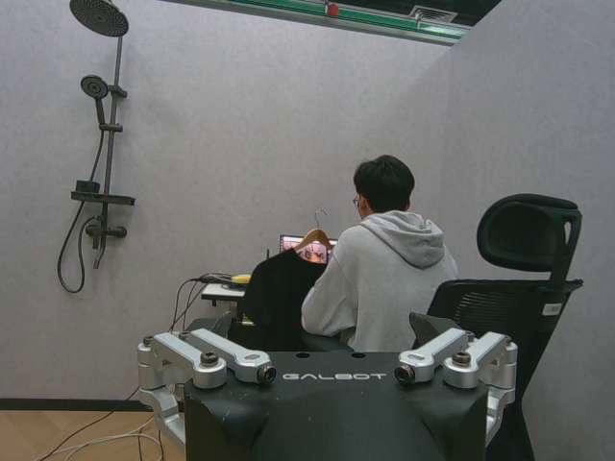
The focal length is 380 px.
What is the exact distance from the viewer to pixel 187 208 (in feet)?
6.597

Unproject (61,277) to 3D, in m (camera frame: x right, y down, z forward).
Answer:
(-1.255, 0.227, 1.928)

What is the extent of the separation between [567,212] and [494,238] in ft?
0.480

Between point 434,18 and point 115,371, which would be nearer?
point 115,371

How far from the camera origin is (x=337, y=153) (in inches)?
83.06

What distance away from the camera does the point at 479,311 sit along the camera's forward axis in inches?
31.27

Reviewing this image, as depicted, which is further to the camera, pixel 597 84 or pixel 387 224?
pixel 597 84

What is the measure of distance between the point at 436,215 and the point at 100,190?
1.838m

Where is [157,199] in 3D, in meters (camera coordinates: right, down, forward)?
(-0.782, -0.180, 1.989)

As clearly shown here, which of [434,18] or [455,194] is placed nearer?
[455,194]

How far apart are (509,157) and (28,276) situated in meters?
2.383

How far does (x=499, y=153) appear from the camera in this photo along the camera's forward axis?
168.1 centimetres

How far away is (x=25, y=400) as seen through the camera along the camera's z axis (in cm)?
191.6

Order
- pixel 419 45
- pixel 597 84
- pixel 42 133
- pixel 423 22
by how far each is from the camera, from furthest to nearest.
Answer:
pixel 423 22
pixel 419 45
pixel 42 133
pixel 597 84

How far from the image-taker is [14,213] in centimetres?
190.1

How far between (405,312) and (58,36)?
216.9 centimetres

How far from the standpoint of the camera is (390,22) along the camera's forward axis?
3.778m

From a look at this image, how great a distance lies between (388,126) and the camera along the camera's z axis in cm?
214.5

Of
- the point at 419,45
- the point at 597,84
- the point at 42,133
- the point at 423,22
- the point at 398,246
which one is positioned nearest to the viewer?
the point at 398,246

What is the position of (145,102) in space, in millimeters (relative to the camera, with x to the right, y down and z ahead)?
(-841, -692, 1976)

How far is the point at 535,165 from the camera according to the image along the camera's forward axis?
145.8 centimetres

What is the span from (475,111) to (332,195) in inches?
33.19

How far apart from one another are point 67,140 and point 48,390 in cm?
129.9
